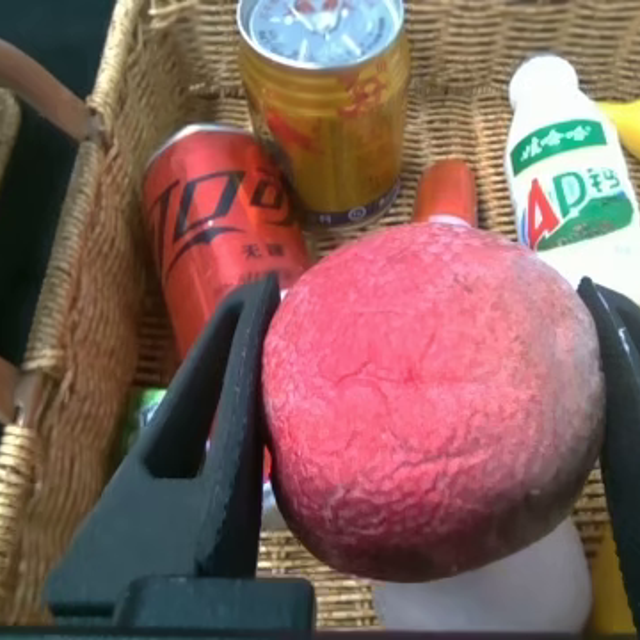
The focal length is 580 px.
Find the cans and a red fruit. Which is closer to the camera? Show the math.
Cans: pixel (244, 212), depth ≈ 21.0 cm
Red fruit: pixel (429, 418), depth ≈ 9.0 cm
Comparison: 9.0 < 21.0
Closer to the camera: red fruit
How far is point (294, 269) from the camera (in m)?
0.207
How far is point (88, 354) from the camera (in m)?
0.195
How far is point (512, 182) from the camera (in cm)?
25.9
